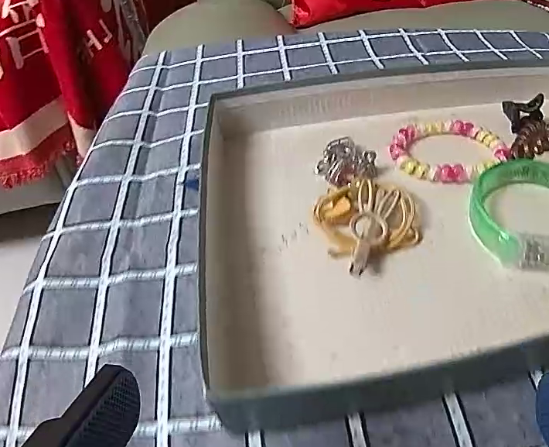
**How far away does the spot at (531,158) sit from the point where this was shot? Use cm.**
24.8

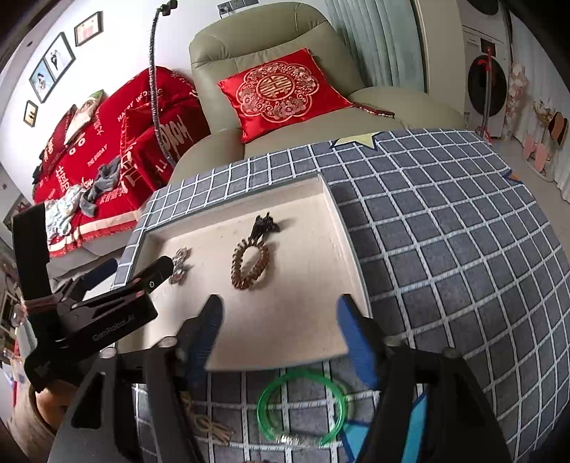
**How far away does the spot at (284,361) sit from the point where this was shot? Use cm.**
17.7

